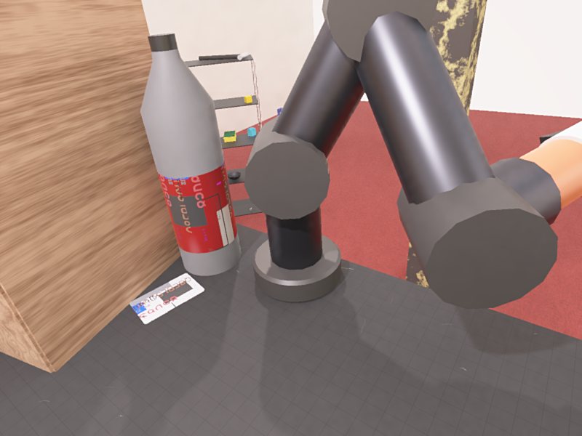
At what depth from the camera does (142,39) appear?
0.460 meters

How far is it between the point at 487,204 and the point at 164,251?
17.31 inches

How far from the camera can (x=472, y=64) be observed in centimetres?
133.7

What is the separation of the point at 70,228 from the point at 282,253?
241 mm

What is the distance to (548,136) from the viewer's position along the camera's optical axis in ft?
1.366

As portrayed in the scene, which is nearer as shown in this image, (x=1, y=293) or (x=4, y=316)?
(x=1, y=293)

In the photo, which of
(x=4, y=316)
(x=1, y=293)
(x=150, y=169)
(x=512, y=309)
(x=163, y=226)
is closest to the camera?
(x=1, y=293)

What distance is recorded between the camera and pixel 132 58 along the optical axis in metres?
0.451

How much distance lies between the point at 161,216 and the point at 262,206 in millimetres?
196

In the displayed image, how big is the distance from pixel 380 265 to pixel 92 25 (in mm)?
1817

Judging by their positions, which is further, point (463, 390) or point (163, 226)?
point (163, 226)

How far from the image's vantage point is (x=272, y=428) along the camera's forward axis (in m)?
0.339

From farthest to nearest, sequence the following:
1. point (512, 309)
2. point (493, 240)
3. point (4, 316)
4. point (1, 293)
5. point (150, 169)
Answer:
1. point (512, 309)
2. point (150, 169)
3. point (4, 316)
4. point (1, 293)
5. point (493, 240)

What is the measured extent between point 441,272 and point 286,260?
0.229m

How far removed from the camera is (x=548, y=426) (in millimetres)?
321

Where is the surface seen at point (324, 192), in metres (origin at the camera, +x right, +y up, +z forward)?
(0.036, 0.027, 0.404)

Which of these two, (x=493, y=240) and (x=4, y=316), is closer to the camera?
(x=493, y=240)

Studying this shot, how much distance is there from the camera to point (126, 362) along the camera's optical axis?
1.363ft

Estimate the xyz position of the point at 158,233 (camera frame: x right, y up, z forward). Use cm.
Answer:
(-18.9, -2.2, 53.4)

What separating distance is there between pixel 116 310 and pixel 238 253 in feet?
0.584

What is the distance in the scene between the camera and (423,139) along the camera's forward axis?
29.8 centimetres

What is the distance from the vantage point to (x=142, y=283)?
0.518 meters

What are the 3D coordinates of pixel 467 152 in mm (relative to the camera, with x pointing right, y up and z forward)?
(138, 51, 291)
